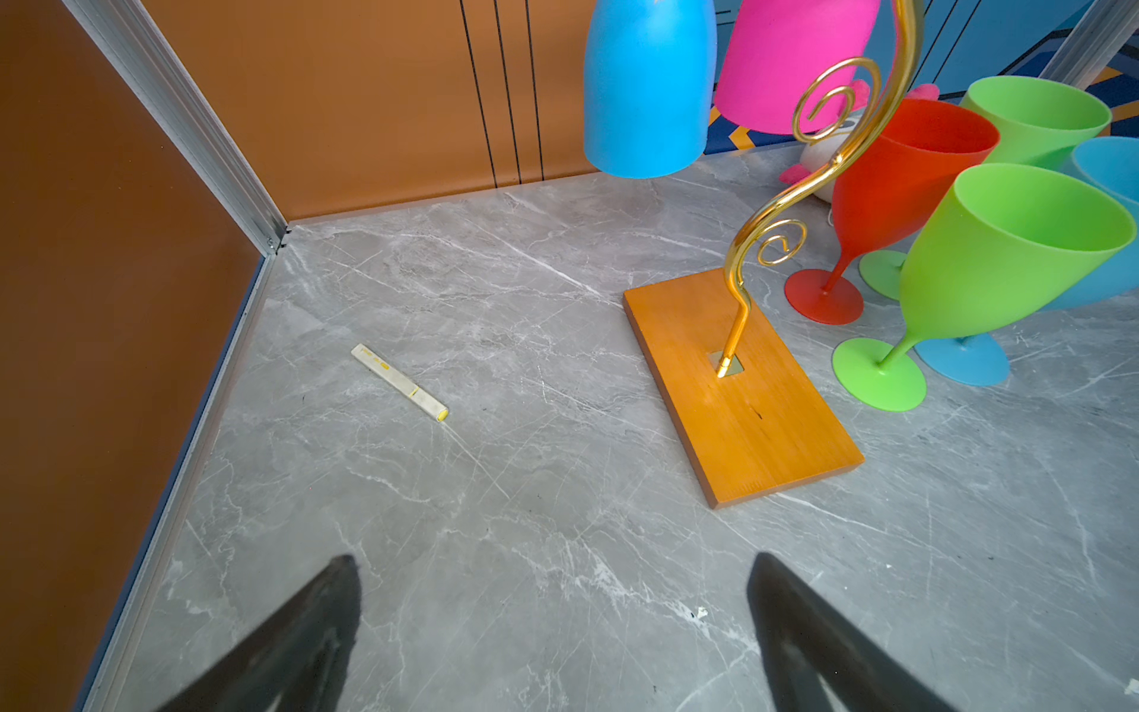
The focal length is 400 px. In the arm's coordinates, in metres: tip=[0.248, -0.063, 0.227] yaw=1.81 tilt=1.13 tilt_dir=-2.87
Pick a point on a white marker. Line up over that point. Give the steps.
White marker: at (362, 352)
Spot straight below the gripper: (571, 647)
Error right in the picture ≈ -0.209 m
Error up in the picture ≈ 0.238 m
Picture right, in the arm's axes = (cos(yaw), sin(yaw)) = (cos(1.81), sin(1.81)) = (-0.237, 0.972)
Picture up, in the arm's axes = (-sin(yaw), cos(yaw)) = (-0.972, -0.237)
Move = error right × picture right + error up × picture up = -0.209 × (-0.237, 0.972) + 0.238 × (-0.972, -0.237) = (-0.182, -0.260) m
New position = tip + move = (0.248, -0.063) + (-0.182, -0.260) = (0.066, -0.323) m
Length of the move = √((-0.182)² + (-0.260)²) = 0.317 m
Already lined up (within 0.02 m)? 0.317 ≥ 0.02, so no
